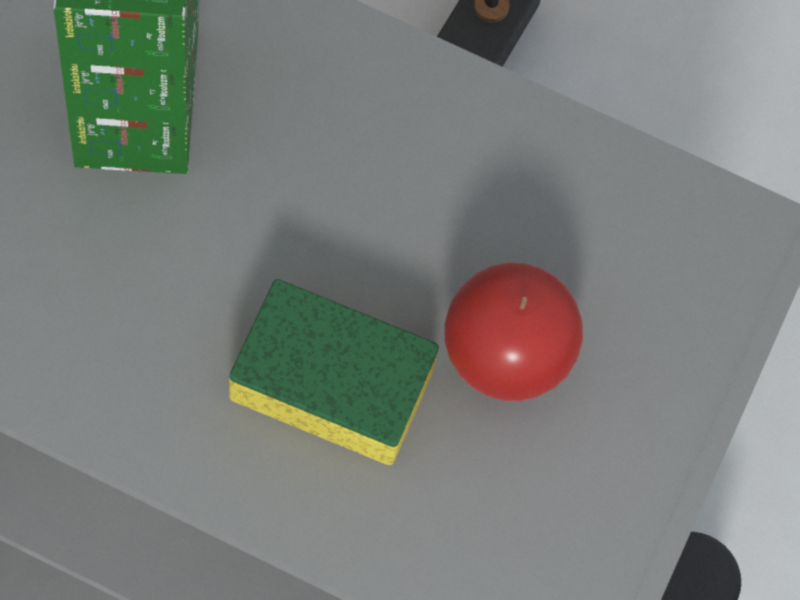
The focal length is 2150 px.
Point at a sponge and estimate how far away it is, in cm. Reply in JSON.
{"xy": [332, 371], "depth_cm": 107.7}
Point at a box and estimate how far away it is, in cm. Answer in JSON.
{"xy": [129, 81], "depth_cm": 105.8}
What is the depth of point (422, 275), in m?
1.140
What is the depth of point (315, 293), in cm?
113.1
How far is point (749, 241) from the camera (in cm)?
116.3
